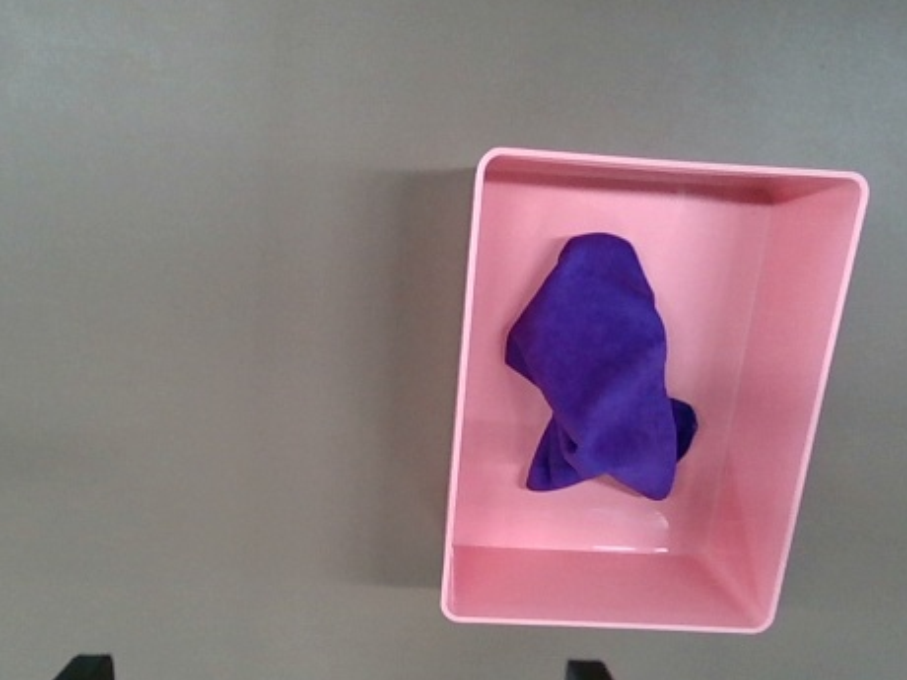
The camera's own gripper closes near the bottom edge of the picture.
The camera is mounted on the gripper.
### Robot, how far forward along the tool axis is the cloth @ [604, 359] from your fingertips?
Around 393 mm

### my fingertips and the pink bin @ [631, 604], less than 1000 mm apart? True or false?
True

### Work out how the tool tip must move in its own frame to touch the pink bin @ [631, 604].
Right 187 mm / down 138 mm / forward 384 mm

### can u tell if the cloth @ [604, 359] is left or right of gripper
Right

